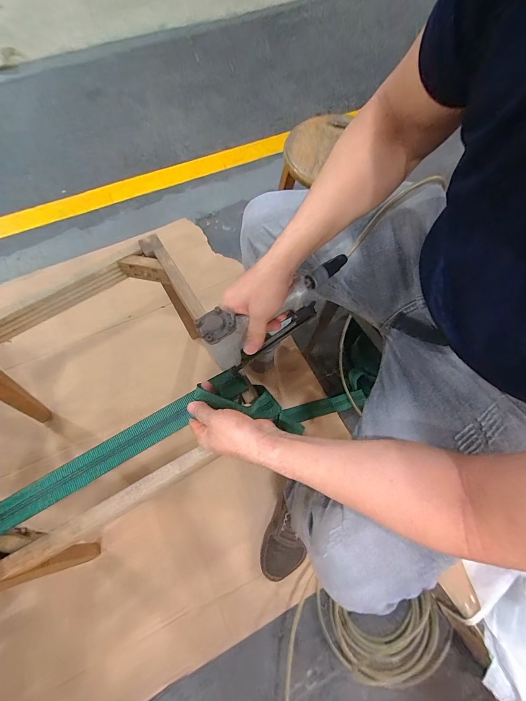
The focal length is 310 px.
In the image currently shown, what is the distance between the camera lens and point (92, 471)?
466mm

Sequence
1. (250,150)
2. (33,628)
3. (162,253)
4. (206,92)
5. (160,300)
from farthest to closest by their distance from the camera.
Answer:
(206,92), (250,150), (160,300), (33,628), (162,253)

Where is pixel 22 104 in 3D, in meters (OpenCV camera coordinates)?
(-1.109, -1.136, 1.446)

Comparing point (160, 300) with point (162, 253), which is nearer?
point (162, 253)

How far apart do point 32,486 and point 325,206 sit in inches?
22.31

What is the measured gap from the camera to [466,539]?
0.28 m

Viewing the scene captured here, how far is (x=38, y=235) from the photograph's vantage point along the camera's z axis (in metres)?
1.18

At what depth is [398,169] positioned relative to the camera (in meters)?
0.39

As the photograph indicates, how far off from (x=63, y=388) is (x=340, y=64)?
207.9 centimetres

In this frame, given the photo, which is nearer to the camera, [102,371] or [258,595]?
[258,595]

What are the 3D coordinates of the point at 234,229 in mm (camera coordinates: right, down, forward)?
(-109, -465, 1199)

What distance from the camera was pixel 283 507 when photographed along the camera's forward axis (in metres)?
0.78

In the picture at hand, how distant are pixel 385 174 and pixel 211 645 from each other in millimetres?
982

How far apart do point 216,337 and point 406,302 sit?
0.918 feet

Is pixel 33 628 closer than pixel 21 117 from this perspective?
Yes

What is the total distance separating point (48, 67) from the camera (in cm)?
155.1

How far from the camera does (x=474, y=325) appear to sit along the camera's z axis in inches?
12.31

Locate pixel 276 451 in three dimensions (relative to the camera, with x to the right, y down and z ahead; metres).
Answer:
(0.016, 0.123, 0.379)

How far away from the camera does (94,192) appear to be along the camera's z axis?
124.8 centimetres

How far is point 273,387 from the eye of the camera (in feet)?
3.19

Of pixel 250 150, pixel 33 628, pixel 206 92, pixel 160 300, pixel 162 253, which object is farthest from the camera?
pixel 206 92

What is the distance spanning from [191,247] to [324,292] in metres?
0.77

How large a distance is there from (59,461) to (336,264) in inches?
35.38
